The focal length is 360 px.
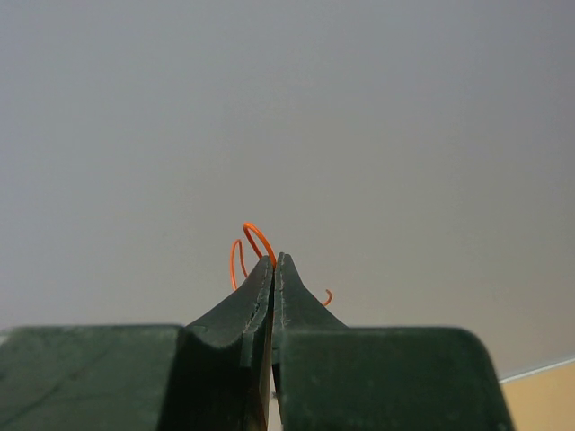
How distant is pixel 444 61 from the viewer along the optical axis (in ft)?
1.26

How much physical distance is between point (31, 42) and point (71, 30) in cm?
4.7

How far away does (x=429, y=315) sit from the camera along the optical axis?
0.55 meters

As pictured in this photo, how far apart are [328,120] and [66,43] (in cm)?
29.5

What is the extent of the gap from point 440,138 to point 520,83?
100 mm

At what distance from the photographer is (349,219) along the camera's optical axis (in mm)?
483

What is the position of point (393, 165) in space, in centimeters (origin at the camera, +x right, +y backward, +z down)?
(13.0, -44.4, -6.6)

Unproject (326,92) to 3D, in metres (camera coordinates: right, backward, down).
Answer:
(0.042, -0.401, -0.143)

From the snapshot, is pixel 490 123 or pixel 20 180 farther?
pixel 20 180

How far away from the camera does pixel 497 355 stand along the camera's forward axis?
0.57m

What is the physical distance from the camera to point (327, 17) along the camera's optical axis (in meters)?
0.36

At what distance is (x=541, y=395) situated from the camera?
21.87 inches

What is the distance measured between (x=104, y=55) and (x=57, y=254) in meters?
0.31

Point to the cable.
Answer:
(257, 232)

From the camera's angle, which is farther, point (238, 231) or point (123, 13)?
point (238, 231)

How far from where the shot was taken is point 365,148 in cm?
43.4

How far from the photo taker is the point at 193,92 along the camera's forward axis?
15.88 inches

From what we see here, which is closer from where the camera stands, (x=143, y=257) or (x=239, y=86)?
(x=239, y=86)
